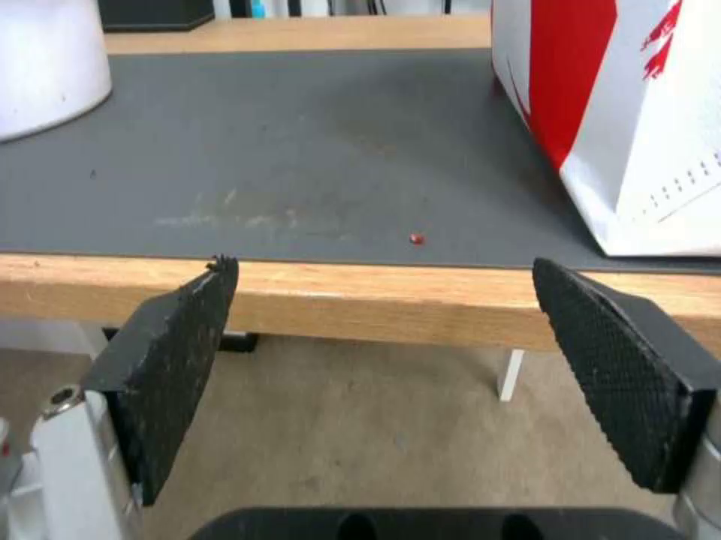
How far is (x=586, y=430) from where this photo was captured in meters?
1.023

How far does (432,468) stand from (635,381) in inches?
38.26

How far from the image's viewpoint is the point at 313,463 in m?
0.993

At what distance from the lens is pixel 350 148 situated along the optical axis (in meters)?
0.311

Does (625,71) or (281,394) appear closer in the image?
(625,71)

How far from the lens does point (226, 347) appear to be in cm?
125.1

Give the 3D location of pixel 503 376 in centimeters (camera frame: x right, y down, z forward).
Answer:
(41.9, 23.4, 107.6)

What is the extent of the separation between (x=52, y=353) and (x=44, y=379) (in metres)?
0.098

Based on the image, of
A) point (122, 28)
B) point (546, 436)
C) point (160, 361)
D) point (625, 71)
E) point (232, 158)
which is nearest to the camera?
point (160, 361)

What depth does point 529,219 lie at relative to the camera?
0.249m

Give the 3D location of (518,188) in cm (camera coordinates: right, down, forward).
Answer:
(11.7, -4.6, 27.2)

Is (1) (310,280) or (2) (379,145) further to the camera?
(2) (379,145)

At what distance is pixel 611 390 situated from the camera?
0.290 feet

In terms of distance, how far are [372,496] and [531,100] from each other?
85.1cm

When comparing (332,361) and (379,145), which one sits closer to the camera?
(379,145)

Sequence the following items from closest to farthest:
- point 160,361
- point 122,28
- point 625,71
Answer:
point 160,361 < point 625,71 < point 122,28

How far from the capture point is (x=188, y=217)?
0.826 ft

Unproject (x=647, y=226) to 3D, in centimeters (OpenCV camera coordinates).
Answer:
(16.2, -1.9, 20.6)

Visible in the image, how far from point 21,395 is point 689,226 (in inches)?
66.13

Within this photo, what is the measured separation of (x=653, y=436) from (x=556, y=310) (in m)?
0.041

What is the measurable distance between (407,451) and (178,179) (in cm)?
87.6

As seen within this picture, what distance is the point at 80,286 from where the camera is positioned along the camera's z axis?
0.223 m

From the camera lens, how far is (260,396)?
1134 millimetres
